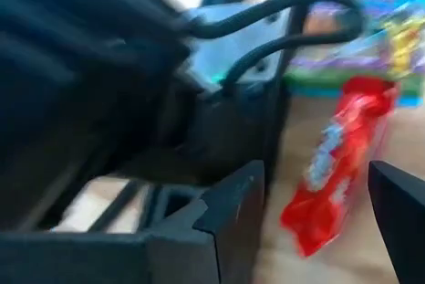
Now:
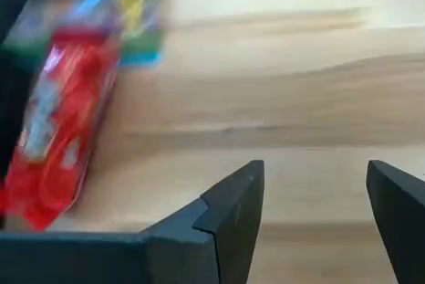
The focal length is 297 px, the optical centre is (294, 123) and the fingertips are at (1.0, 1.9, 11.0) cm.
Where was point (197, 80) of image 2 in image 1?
out of view
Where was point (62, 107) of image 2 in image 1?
[342, 147]
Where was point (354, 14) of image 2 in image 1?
out of view
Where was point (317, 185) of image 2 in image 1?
out of view
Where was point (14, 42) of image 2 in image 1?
[291, 71]
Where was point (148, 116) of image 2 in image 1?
[407, 162]
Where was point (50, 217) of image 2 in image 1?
[315, 247]
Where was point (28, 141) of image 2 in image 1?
[312, 172]
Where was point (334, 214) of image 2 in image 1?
out of view
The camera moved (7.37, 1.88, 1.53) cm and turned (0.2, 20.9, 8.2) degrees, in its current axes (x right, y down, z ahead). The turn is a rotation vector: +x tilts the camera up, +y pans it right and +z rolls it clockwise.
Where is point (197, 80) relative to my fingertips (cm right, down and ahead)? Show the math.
In image 1: out of view, so can't triangulate
Depth by eye ≈ 14.4 cm
Right of the camera = (x − centre x) × depth ÷ focal length = (197 − 294) × 14.4 ÷ 297 = -4.7 cm
Down from the camera = (y − centre y) × depth ÷ focal length = (80 − 123) × 14.4 ÷ 297 = -2.1 cm
From the fingertips = (right, down, depth) − fingertips = (-4.7, -2.1, 14.4) − (1.0, 1.9, 11.0) = (-5.7, -4.0, 3.4) cm
If I closed now, would that point be between the fingertips? no
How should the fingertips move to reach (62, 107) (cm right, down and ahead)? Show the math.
In image 1: (342, 147)
Lens distortion: small
Without the rotation = (342, 147) rotated by (-0.2, -20.9, -8.2) degrees = (236, 149)
Shift in x = 236 − 62 = 174 px
Pixels from centre = 236 − 294 = -58 px
Depth = (focal length × move right − pixels from centre × move ahead) ÷ shift = (297 × 7.37 − (-58) × 1.53) ÷ 174 = (2188.89 − (-88.74)) ÷ 174 = 2277.63 ÷ 174 = 13.1 cm
Right of the camera ≈ -10.4 cm
Down from the camera ≈ -0.7 cm
From the fingertips = (right, down, depth) − fingertips = (-10.4, -0.7, 13.1) − (1.0, 1.9, 11.0) = (-11.4, -2.6, 2.1) cm
If I closed now, would that point be between the fingertips? no
